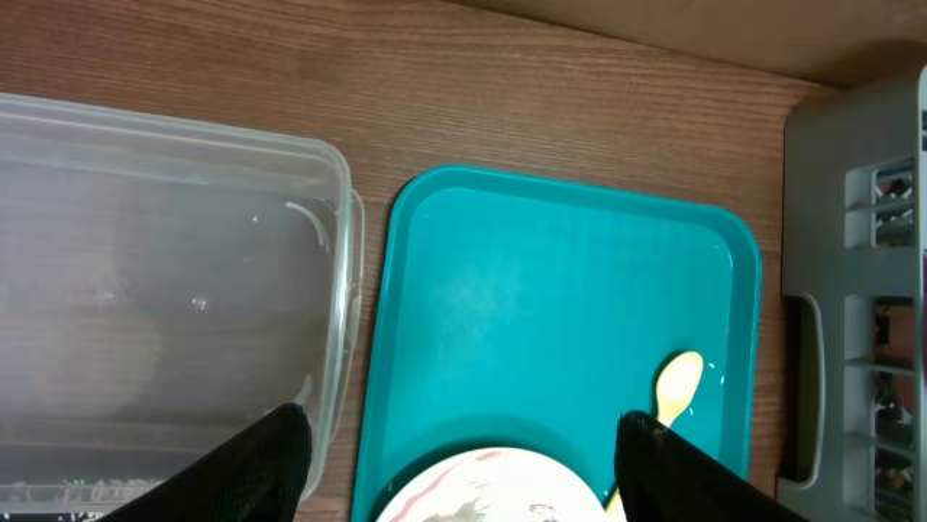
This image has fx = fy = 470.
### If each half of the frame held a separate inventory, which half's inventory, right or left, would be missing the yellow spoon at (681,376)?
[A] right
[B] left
B

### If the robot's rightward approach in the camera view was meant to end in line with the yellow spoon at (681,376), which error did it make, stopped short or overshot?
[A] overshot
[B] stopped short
B

